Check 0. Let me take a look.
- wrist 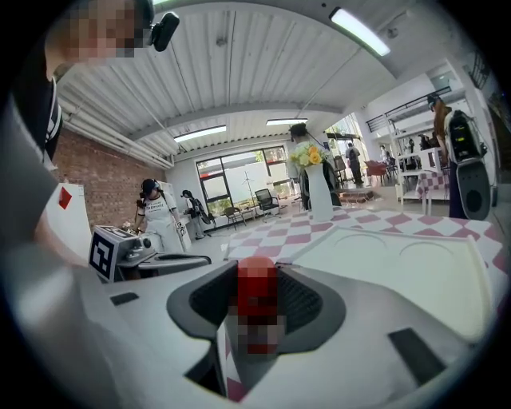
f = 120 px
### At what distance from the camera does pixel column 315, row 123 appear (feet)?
12.4

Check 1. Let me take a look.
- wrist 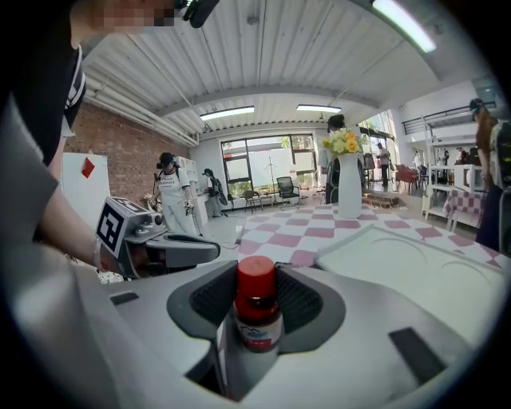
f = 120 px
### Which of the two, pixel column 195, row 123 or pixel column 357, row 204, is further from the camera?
pixel column 195, row 123

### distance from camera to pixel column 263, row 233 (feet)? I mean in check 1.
1.3

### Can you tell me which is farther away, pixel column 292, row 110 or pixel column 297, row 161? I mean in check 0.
pixel column 292, row 110

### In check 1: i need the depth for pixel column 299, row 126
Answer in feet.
12.6

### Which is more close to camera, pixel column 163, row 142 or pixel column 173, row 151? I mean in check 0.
pixel column 163, row 142

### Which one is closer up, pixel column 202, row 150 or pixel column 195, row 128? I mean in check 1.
pixel column 195, row 128

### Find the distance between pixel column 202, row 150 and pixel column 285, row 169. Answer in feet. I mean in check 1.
10.2

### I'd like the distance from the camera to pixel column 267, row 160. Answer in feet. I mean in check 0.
14.4

